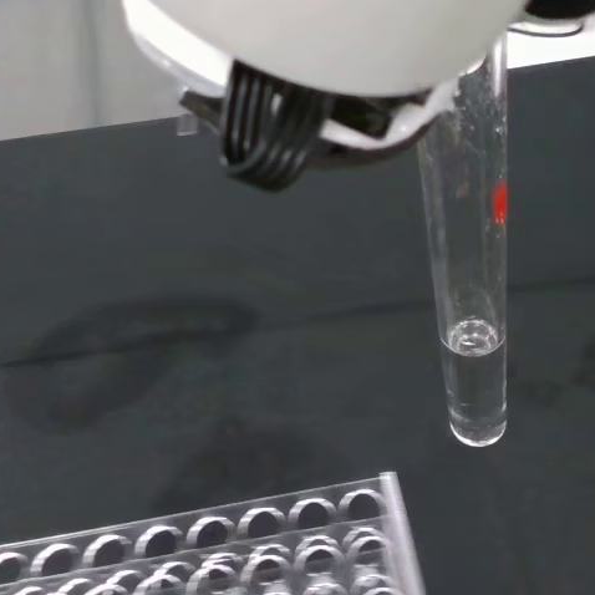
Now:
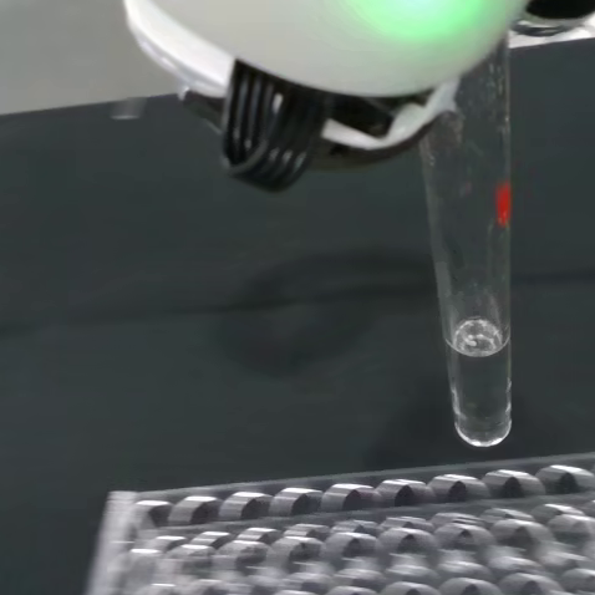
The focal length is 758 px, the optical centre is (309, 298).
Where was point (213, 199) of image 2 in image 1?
[15, 251]
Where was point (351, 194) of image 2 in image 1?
[155, 241]
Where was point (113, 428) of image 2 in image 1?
out of view
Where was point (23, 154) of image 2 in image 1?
out of view
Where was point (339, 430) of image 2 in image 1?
[123, 479]
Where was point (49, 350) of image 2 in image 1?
out of view
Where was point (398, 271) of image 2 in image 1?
[195, 316]
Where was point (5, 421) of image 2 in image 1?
out of view
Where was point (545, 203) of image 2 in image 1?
[336, 245]
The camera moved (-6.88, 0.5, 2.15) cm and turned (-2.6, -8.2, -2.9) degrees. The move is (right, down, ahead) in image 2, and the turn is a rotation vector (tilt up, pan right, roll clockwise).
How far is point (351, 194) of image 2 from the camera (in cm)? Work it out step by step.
Match in image 1: (155, 241)
Lens distortion: small
With the camera's turn undone = (155, 241) rotated by (2.6, 8.2, 2.9) degrees = (269, 203)
Parallax in x = 269 - 351 = -82 px
Pixels from centre = 269 - 309 = -40 px
Depth = (focal length · move right - pixels from centre · move ahead) / parallax = (758 · (-6.88) - (-40) · 2.15) / (-82) = (-5215.04 - (-86)) / (-82) = -5129.04 / (-82) = 62.5 cm
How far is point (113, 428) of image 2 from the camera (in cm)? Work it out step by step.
Match in image 1: out of view, so can't triangulate
Depth by eye ≈ 48.6 cm
